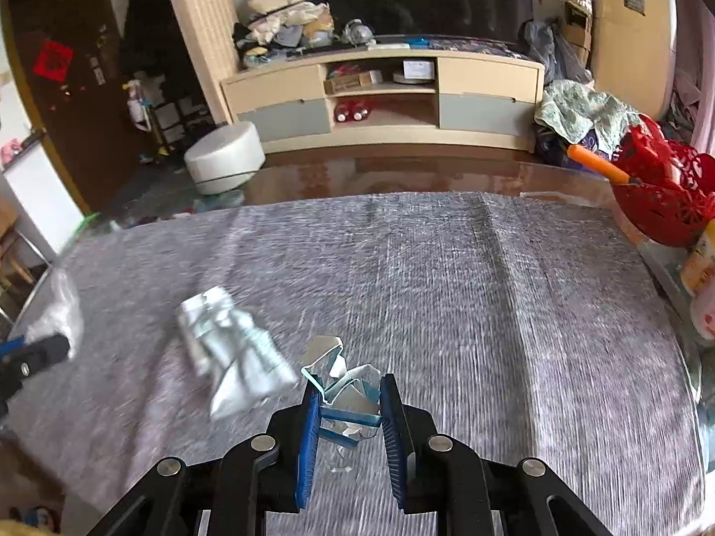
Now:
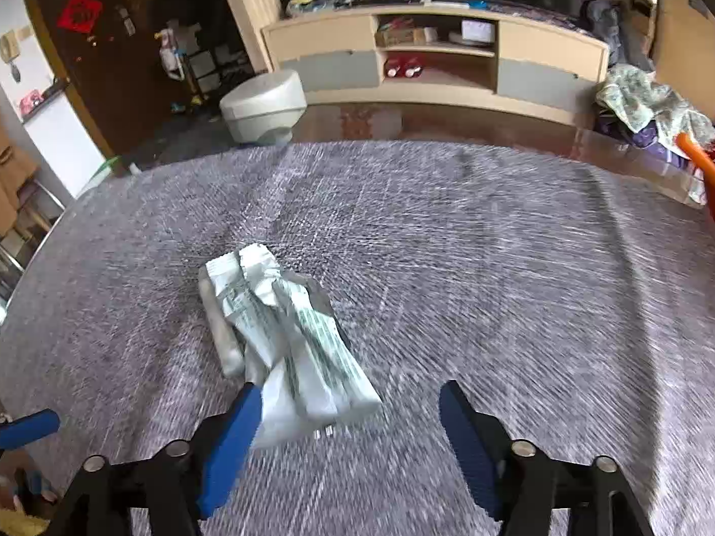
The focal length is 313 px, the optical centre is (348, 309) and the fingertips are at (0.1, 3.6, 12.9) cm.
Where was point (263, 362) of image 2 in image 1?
[223, 364]
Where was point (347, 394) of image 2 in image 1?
[275, 379]
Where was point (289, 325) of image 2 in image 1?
[238, 338]
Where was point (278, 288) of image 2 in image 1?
[231, 315]
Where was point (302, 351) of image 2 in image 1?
[246, 354]
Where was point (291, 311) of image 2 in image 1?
[240, 329]
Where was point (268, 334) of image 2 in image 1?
[226, 346]
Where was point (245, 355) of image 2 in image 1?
[211, 361]
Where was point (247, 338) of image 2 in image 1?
[212, 350]
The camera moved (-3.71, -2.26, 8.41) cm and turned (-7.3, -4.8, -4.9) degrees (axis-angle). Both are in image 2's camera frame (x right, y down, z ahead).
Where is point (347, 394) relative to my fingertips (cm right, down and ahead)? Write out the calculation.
Match in image 1: (275, 379)
Lens distortion: small
With the camera's turn undone = (275, 379) rotated by (7.3, 4.8, 4.9) degrees = (299, 332)
Parallax in y = 332 - 394 = -62 px
Pixels from centre = 332 - 309 = 23 px
Depth = (focal length * move down - pixels from centre * move ahead) / parallax = (313 * (-2.26) - 23 * 8.41) / (-62) = (-707.38 - 193.43) / (-62) = -900.81 / (-62) = 14.5 cm
Right of the camera = (x - centre x) * depth / focal length = (347 - 348) * 14.5 / 313 = 0.0 cm
Down from the camera = (y - centre y) * depth / focal length = (394 - 309) * 14.5 / 313 = 3.9 cm
From the fingertips = (right, down, depth) - fingertips = (0.0, 3.9, 14.5) - (0.1, 3.6, 12.9) = (-0.1, 0.3, 1.6) cm
If I closed now, would that point be between the fingertips? maybe
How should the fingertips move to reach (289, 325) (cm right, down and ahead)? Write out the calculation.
Match in image 1: (238, 338)
Lens distortion: small
With the camera's turn undone = (238, 338) rotated by (7.3, 4.8, 4.9) degrees = (267, 290)
Parallax in y = 290 - 325 = -35 px
Pixels from centre = 290 - 309 = -19 px
Depth = (focal length * move down - pixels from centre * move ahead) / parallax = (313 * (-2.26) - (-19) * 8.41) / (-35) = (-707.38 - (-159.79)) / (-35) = -547.59 / (-35) = 15.6 cm
Right of the camera = (x - centre x) * depth / focal length = (289 - 348) * 15.6 / 313 = -2.9 cm
Down from the camera = (y - centre y) * depth / focal length = (325 - 309) * 15.6 / 313 = 0.8 cm
From the fingertips = (right, down, depth) - fingertips = (-2.9, 0.8, 15.6) - (0.1, 3.6, 12.9) = (-3.0, -2.8, 2.7) cm
If I closed now, would that point be between the fingertips? no
